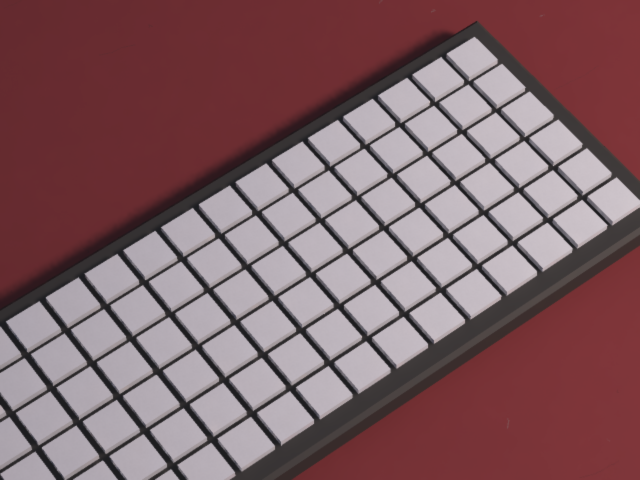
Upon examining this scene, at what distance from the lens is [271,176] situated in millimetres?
859

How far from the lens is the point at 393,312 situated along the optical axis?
2.697 ft

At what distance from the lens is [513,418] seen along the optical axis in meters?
0.814

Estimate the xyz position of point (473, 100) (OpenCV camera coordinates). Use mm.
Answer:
(67, -61, 880)

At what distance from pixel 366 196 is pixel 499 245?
6.0 cm

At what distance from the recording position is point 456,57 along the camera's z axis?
893mm

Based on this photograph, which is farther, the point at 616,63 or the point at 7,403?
the point at 616,63

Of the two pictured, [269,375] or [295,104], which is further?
[295,104]

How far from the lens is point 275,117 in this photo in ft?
2.944

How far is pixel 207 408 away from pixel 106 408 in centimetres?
4.0

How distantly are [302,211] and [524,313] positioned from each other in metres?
0.102

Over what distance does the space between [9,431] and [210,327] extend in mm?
90

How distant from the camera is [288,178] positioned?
85.9cm

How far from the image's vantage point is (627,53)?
915 millimetres

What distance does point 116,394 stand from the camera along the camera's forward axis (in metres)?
0.806

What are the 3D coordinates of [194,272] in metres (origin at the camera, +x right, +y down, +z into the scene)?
(-0.052, 0.013, 0.837)

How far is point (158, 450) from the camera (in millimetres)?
792

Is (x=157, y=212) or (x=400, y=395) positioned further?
(x=157, y=212)

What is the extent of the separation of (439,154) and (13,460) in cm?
22.3

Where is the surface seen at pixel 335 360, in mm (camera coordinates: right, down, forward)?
(6, 48, 814)

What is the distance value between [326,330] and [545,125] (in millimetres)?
141
